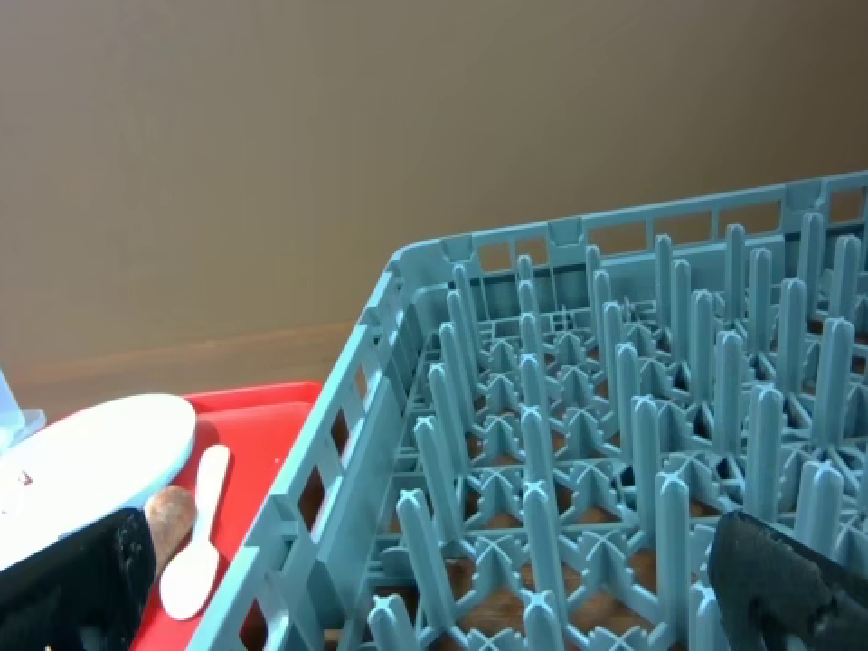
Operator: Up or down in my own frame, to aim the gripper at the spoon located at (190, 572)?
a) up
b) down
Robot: b
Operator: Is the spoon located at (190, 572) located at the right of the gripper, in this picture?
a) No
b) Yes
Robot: a
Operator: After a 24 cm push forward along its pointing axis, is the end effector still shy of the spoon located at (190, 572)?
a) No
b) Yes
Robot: a
